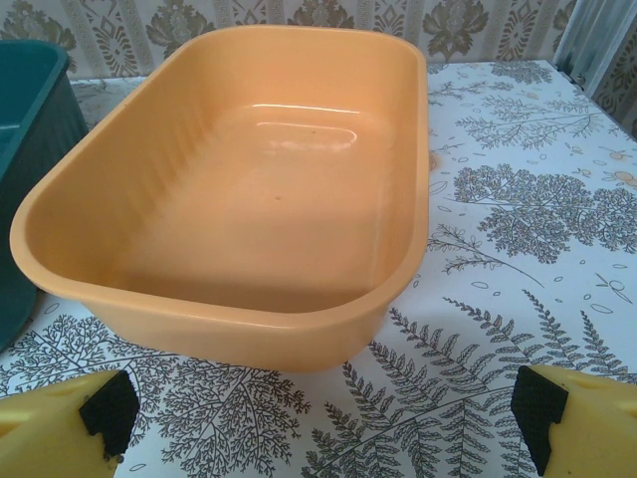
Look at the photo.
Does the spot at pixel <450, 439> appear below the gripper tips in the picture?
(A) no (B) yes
B
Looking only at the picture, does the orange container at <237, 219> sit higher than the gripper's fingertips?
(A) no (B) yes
B
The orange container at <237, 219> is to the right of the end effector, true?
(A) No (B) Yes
A
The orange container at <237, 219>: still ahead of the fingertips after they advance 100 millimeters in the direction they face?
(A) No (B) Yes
B
